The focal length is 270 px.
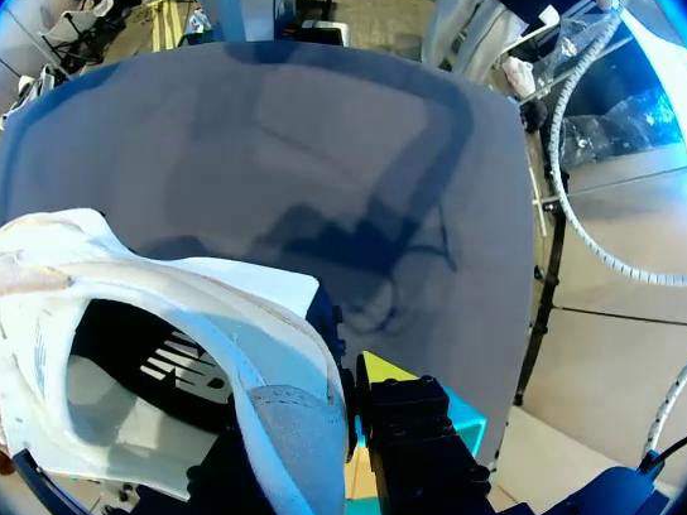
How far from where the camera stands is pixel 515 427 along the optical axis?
1192mm

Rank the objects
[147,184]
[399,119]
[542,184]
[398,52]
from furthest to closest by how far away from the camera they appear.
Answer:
1. [542,184]
2. [398,52]
3. [399,119]
4. [147,184]

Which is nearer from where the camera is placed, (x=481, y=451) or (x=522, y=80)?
(x=481, y=451)

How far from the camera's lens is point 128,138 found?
1.108 feet

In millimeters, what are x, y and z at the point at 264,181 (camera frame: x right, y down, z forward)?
(-122, -117, 387)

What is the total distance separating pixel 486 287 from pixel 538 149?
5.900ft

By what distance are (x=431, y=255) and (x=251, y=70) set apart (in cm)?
46.9

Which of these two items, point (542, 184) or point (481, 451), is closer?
point (481, 451)

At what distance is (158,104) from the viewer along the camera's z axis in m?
0.348

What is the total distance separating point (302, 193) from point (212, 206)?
142 mm

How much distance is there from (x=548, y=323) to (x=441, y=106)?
164.7 centimetres

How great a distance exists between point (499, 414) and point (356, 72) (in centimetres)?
80.1

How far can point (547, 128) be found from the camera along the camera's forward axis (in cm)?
140.4

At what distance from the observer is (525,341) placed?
483mm

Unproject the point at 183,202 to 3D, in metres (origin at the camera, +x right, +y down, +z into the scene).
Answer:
(-0.253, -0.086, 0.363)

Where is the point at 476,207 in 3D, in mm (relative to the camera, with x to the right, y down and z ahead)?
(254, -93, 458)

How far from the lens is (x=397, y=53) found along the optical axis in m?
1.272

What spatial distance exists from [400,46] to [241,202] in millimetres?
1631

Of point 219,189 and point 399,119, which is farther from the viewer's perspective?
point 399,119

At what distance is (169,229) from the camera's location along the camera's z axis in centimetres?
35.8

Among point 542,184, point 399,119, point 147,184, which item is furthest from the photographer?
point 542,184

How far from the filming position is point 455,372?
17.44 inches

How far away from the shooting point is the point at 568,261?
4.294 ft
